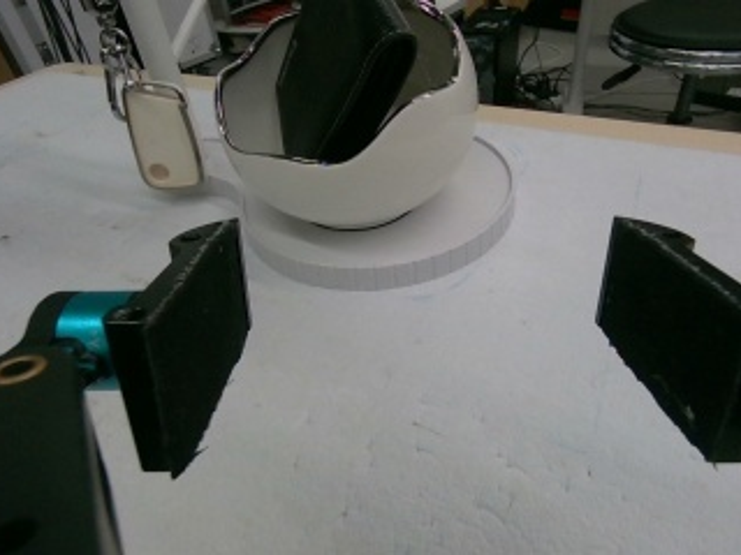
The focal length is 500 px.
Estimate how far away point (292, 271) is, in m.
0.26
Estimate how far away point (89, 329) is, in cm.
8.0
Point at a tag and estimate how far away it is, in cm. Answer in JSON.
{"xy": [158, 116], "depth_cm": 30.2}
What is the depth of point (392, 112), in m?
0.21
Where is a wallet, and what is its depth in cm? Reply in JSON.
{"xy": [348, 61], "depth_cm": 20.1}
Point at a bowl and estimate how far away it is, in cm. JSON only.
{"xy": [355, 193], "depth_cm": 22.7}
